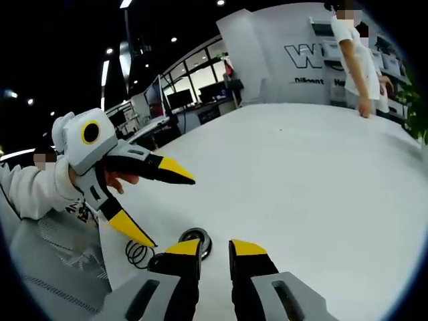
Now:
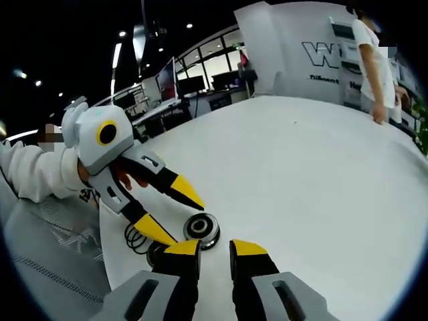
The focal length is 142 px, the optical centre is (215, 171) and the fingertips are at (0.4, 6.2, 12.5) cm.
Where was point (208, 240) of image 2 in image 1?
[202, 252]
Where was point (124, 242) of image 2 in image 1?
[125, 259]
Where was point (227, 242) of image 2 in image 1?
[224, 245]
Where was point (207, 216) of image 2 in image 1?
[199, 230]
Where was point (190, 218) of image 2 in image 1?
[184, 233]
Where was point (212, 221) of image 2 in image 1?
[204, 235]
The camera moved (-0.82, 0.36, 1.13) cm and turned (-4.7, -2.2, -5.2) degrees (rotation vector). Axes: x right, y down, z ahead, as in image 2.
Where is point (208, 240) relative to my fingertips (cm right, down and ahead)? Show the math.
Match in image 1: (202, 252)
Lens distortion: too large to triangulate
Depth ≈ 13.9 cm
Right of the camera ≈ -0.7 cm
Down from the camera ≈ 7.5 cm
Offset = (right, down, depth) − fingertips = (-0.7, 7.5, 13.9) − (0.4, 6.2, 12.5) = (-1.1, 1.3, 1.4) cm
Is that point where the fingertips would close? maybe
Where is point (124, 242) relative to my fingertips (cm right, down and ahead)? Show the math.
Match in image 1: (125, 259)
Lens distortion: too large to triangulate
Depth ≈ 16.5 cm
Right of the camera ≈ -14.2 cm
Down from the camera ≈ 11.0 cm
Offset = (right, down, depth) − fingertips = (-14.2, 11.0, 16.5) − (0.4, 6.2, 12.5) = (-14.6, 4.8, 4.0) cm
Is that point where the fingertips would close? no
